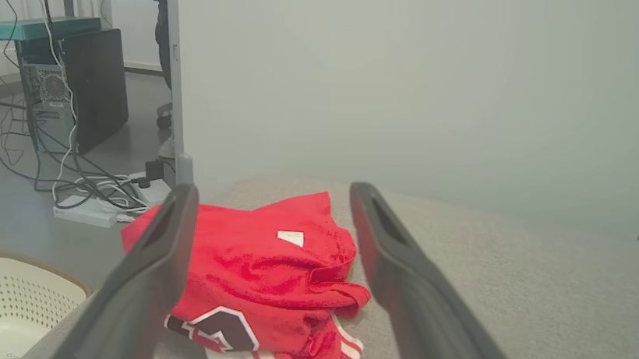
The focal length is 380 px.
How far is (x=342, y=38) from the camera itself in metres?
0.743

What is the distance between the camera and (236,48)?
79.8 centimetres

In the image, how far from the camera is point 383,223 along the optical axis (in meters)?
0.093

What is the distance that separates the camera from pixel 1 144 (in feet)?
4.748

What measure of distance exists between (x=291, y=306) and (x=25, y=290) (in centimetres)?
67.1

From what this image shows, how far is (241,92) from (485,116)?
0.497m

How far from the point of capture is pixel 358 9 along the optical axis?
0.717 meters

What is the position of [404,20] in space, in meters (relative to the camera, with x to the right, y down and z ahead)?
(0.155, -0.292, 0.707)

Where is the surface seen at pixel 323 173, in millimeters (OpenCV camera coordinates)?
(8, -15, 860)

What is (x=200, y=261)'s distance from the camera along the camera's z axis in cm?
27.1

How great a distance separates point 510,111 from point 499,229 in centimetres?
33.8

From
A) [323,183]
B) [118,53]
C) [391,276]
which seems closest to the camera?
[391,276]

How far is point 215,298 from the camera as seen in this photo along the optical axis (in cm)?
23.4

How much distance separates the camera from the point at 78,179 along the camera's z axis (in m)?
1.232

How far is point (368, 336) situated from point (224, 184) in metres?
0.710

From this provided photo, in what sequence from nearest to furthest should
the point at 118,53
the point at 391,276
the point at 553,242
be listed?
the point at 391,276 < the point at 553,242 < the point at 118,53

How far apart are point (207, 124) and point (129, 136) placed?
3.310 ft

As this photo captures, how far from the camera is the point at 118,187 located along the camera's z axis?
115.4cm

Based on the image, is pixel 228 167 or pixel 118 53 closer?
pixel 228 167

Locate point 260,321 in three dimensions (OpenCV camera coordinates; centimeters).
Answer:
(-3.6, 8.7, 23.4)

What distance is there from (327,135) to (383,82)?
158mm

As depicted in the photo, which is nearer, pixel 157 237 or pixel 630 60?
pixel 157 237

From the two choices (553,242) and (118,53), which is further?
(118,53)
